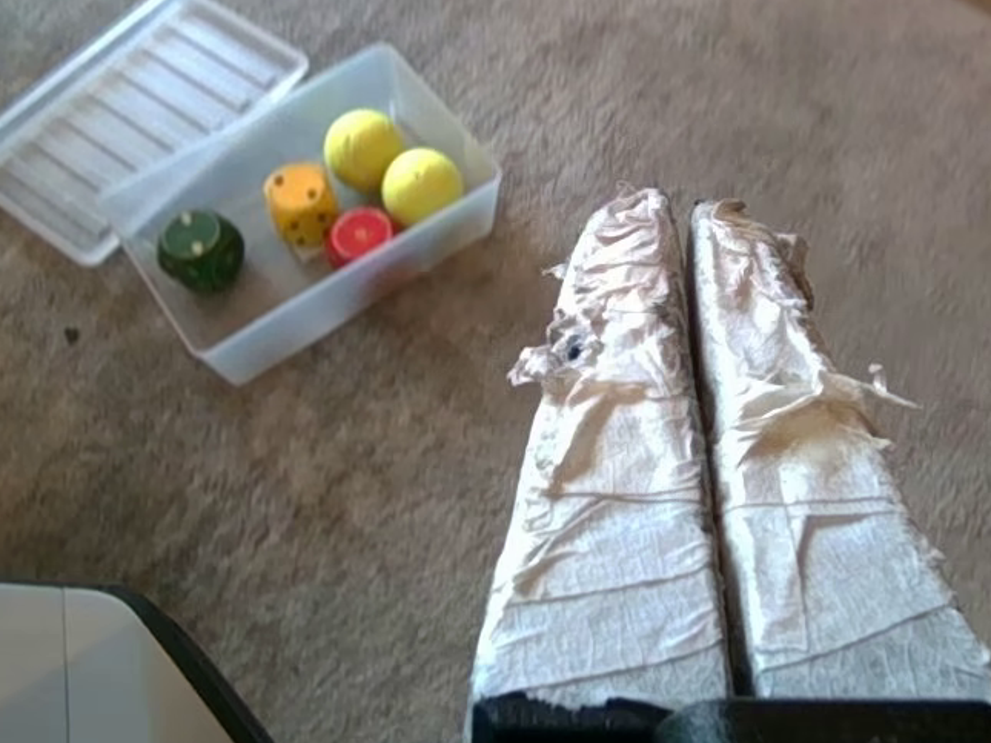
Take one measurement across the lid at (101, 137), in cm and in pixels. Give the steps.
Real span ≈ 27.5 cm
Endpoints: (15, 217), (236, 14)
Span in pixels = √((236 - 15)² + (217 - 14)²) = 300 px
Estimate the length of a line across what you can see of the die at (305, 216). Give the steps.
Real span ≈ 7.3 cm
Endpoints: (289, 164), (317, 250)
Span in pixels = √((317 - 289)² + (250 - 164)²) = 90 px
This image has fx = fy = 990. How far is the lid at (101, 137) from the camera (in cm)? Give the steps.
Distance = focal length × real span / span in pixels = 990 × 27.5 / 300 = 90.8 cm
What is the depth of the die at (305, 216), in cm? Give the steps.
Distance = focal length × real span / span in pixels = 990 × 7.3 / 90 = 80.3 cm
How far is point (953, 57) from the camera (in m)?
0.956
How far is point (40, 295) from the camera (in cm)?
80.5
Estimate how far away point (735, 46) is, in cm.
95.3
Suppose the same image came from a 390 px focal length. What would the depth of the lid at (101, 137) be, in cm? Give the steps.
Distance = focal length × real span / span in pixels = 390 × 27.5 / 300 = 35.8 cm
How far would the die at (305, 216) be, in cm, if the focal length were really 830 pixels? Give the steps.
Distance = focal length × real span / span in pixels = 830 × 7.3 / 90 = 67.3 cm
